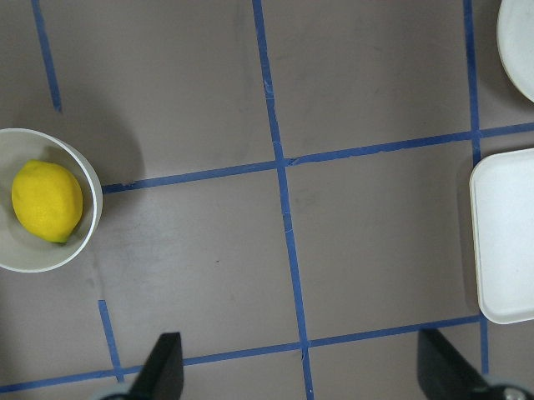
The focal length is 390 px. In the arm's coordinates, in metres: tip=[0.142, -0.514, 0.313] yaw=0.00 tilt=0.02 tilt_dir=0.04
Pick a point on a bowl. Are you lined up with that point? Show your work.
Bowl: pixel (25, 253)
Spot straight below the gripper: (272, 218)
Offset right in the picture ≈ -0.278 m
Offset up in the picture ≈ -0.025 m
Picture right, in the arm's axes = (cos(yaw), sin(yaw)) = (cos(0.00), sin(0.00)) = (1.000, 0.000)
Picture up, in the arm's axes = (-sin(yaw), cos(yaw)) = (0.000, 1.000)
Move = offset right × picture right + offset up × picture up = -0.278 × (1.000, 0.000) + (-0.025) × (0.000, 1.000) = (-0.278, -0.025) m
New position = tip + move = (0.142, -0.514) + (-0.278, -0.025) = (-0.136, -0.539) m
Length of the move = √((-0.278)² + (-0.025)²) = 0.279 m
Lined up (within 0.02 m)? 0.279 ≥ 0.02, so no
